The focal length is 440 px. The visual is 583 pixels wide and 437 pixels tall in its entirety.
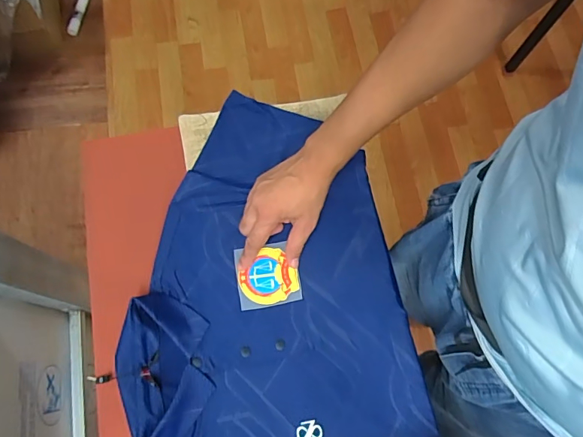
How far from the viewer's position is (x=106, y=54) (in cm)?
162.7

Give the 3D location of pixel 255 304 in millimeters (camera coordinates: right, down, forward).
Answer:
(-47, 112, 571)

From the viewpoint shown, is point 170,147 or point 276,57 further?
point 276,57

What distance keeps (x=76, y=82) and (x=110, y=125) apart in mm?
201

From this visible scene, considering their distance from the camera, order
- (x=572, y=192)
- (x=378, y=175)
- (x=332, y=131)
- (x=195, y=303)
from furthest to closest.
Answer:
(x=378, y=175)
(x=195, y=303)
(x=332, y=131)
(x=572, y=192)

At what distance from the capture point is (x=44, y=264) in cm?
97.3

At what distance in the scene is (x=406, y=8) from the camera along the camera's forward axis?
1669mm

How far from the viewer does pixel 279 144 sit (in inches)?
25.23

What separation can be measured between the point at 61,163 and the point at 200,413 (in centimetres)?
126.0

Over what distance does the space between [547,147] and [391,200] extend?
1.154m

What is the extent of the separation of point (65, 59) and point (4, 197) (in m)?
0.546

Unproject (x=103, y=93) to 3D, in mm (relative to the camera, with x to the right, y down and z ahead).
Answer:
(-684, -455, 1586)

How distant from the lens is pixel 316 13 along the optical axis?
1.732 meters

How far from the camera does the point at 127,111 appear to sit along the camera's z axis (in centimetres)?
159.2

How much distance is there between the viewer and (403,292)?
0.805 m

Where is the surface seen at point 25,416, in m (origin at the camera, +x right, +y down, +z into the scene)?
(-0.543, 0.405, 0.892)

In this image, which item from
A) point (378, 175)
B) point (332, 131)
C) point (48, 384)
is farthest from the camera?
point (378, 175)

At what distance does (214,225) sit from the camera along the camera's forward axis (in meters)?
0.595

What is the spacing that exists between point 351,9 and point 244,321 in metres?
1.534

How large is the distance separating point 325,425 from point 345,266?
0.200 meters

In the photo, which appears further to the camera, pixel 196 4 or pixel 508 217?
pixel 196 4

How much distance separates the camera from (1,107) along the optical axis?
1.579 metres
